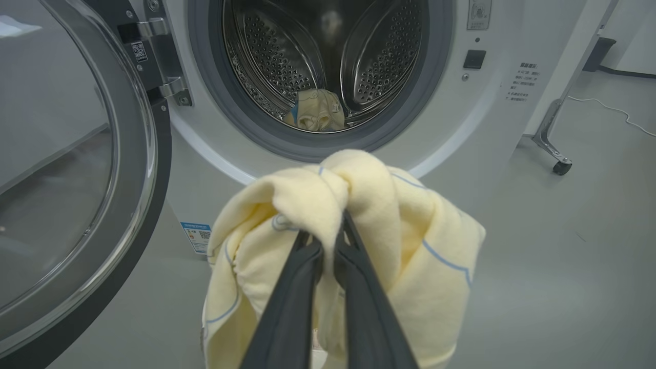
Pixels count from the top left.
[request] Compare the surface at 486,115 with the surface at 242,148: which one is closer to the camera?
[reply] the surface at 486,115
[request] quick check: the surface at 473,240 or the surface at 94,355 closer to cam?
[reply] the surface at 473,240
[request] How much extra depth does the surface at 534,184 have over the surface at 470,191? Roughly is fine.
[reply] roughly 18 inches
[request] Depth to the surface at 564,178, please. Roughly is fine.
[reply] roughly 36 inches
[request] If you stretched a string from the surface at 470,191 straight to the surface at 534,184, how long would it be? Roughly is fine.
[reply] roughly 27 inches
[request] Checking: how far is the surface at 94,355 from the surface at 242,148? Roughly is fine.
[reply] roughly 20 inches
